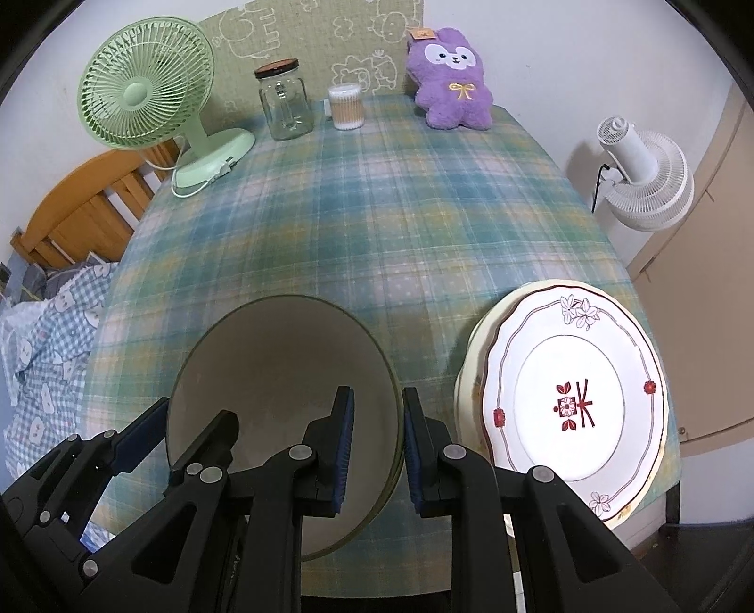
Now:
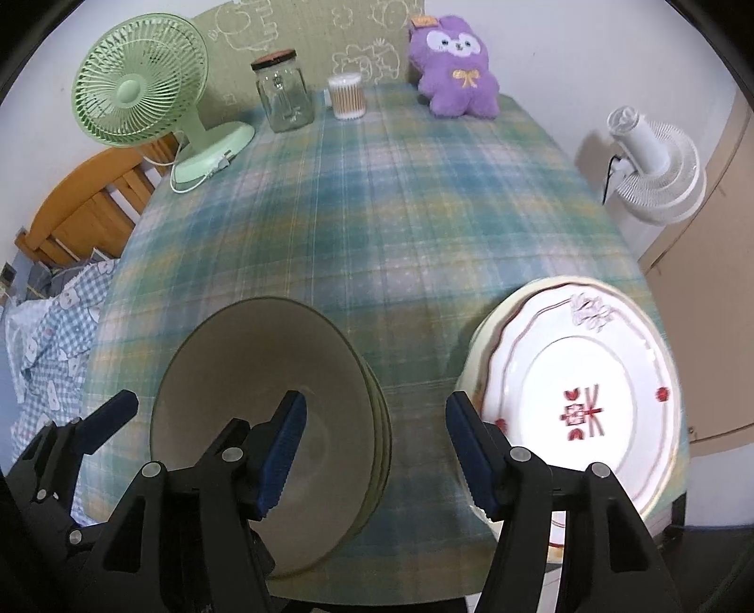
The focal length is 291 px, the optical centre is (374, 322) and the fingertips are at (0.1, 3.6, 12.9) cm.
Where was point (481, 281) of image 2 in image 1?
[476, 285]
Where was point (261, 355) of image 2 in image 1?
[277, 352]
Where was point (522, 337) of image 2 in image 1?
[516, 335]
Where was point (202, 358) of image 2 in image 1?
[219, 355]
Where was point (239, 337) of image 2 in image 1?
[255, 335]
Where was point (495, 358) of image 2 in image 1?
[492, 354]
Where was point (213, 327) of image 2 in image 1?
[231, 325]
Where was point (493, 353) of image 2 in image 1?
[490, 350]
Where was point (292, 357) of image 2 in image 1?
[308, 353]
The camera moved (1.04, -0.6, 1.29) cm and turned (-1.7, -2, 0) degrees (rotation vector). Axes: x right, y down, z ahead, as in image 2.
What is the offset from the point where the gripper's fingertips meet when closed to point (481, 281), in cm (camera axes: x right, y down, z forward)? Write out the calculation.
Match in image 1: (476, 285)
Lens distortion: small
Corrected for the turn = (476, 285) rotated by (1.7, 2, 0) degrees = (488, 276)
Disparity in x = 488 - 481 = 7 px, too small to triangulate
Depth: about 23.7 cm
Right of the camera: about 9.2 cm
Down from the camera: about -3.6 cm
Offset = (right, down, depth) - fingertips = (9.2, -3.6, 23.7) - (0.1, 3.6, 12.9) = (9.1, -7.2, 10.8) cm
Between the fingers? no
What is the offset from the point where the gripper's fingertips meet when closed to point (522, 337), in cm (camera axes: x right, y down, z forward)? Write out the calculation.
Match in image 1: (516, 335)
Lens distortion: too large to triangulate
Depth: about 16.1 cm
Right of the camera: about 9.0 cm
Down from the camera: about 0.9 cm
Offset = (right, down, depth) - fingertips = (9.0, 0.9, 16.1) - (0.1, 3.6, 12.9) = (8.9, -2.7, 3.2) cm
Between the fingers? no
